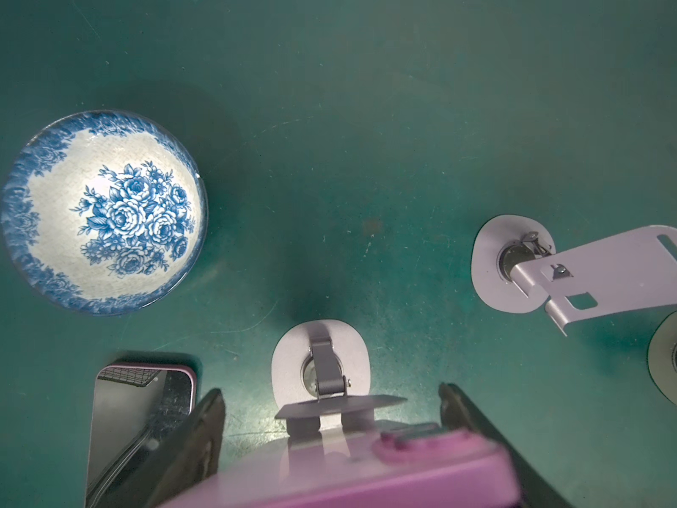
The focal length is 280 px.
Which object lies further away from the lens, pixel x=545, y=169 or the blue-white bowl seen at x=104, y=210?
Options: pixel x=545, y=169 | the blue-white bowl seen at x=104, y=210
pixel x=545, y=169

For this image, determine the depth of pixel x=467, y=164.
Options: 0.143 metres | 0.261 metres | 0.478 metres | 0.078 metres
0.261 metres

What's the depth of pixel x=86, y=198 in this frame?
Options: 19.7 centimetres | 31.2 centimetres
19.7 centimetres

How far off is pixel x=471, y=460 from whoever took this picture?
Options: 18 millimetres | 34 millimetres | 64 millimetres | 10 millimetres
64 millimetres

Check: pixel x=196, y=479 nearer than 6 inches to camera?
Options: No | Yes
Yes

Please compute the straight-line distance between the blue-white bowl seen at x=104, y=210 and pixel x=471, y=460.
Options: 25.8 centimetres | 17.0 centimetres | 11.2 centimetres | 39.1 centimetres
25.8 centimetres

